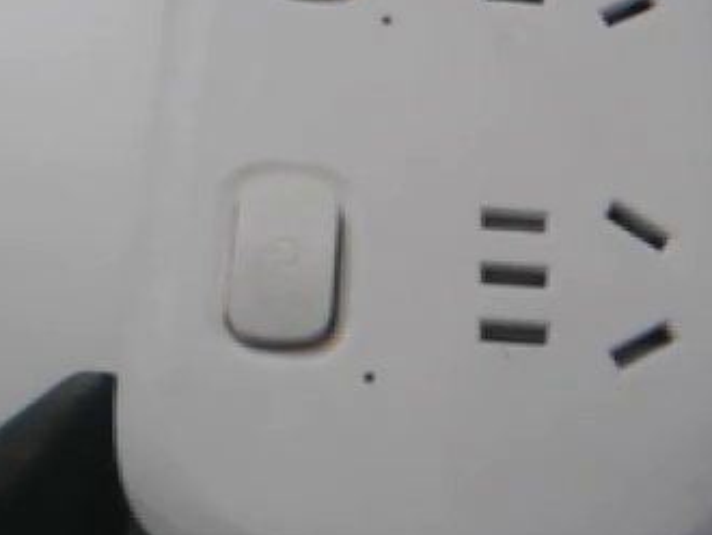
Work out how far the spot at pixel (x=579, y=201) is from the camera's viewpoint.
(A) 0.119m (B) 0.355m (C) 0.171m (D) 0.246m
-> A
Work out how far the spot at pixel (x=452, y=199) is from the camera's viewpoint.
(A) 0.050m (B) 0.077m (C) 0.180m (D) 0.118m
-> D
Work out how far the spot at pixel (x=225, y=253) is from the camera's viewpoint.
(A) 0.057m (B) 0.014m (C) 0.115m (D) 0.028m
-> C
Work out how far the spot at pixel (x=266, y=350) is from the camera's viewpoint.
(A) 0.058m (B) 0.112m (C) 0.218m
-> B
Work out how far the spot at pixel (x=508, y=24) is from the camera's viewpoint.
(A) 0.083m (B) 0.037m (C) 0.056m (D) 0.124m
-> D
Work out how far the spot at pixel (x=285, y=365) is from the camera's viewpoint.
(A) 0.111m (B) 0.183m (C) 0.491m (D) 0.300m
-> A
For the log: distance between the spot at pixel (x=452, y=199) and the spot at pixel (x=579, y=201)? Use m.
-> 0.015m.
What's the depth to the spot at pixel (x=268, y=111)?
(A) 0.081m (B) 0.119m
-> B
